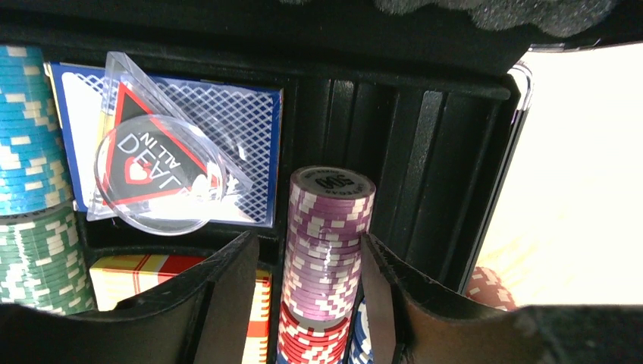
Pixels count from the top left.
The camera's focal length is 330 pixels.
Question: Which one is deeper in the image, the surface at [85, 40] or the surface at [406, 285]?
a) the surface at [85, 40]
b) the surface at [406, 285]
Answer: a

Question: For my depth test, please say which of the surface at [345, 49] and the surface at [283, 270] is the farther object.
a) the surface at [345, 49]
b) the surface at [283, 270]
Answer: b

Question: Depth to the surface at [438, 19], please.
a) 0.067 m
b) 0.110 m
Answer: b

